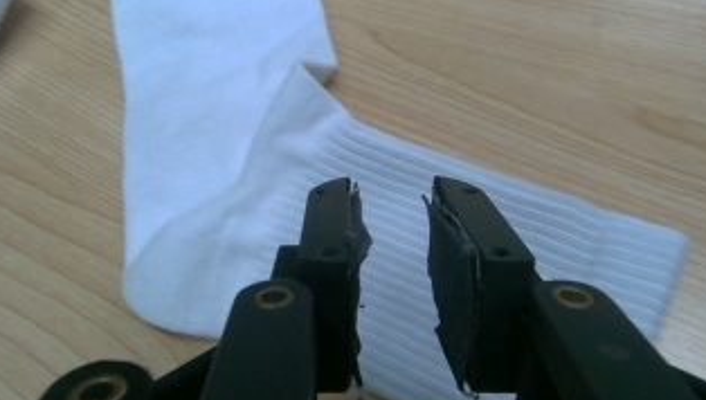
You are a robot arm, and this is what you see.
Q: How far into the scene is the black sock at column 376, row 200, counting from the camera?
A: No black sock in view, so I can't say.
